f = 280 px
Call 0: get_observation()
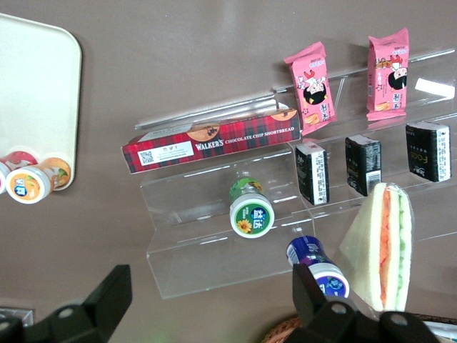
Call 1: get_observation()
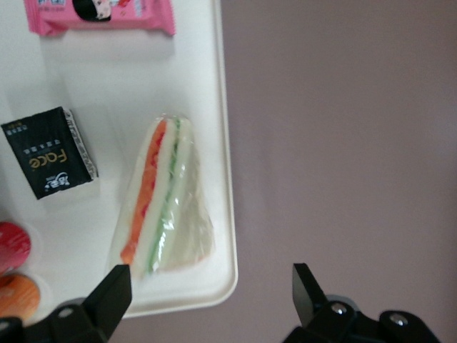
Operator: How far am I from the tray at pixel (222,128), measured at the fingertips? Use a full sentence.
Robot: The distance separating the tray at pixel (222,128) from the fingertips is 16.7 cm.
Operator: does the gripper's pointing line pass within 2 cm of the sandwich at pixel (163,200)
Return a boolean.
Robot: false
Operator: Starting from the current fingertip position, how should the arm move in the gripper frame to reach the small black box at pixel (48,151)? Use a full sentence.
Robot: My fingers reach the small black box at pixel (48,151) once I move 15.4 cm left, 6.0 cm up and 9.5 cm forward.
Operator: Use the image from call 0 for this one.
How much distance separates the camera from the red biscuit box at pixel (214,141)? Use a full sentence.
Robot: The red biscuit box at pixel (214,141) sits 36.8 cm from the camera.
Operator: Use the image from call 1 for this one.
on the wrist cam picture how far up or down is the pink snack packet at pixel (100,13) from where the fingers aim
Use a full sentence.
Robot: The TCP, moving up or down in the tool frame to center on the pink snack packet at pixel (100,13), needs to go 17.4 cm up.
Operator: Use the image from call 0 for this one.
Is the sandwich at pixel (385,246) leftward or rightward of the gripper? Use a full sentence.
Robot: Relative to the gripper, the sandwich at pixel (385,246) is on the right.
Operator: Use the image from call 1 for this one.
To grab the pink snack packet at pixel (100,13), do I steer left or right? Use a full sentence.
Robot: The pink snack packet at pixel (100,13) is positioned to the gripper's left.
